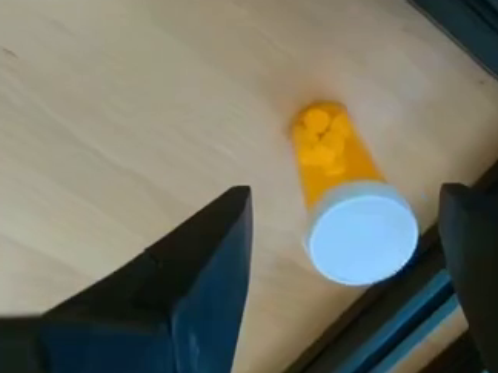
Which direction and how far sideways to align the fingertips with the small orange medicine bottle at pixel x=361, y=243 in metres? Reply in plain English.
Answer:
Just about 0.005 meters right.
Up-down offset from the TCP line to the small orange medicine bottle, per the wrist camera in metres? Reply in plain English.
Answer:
You need 0.010 meters down.
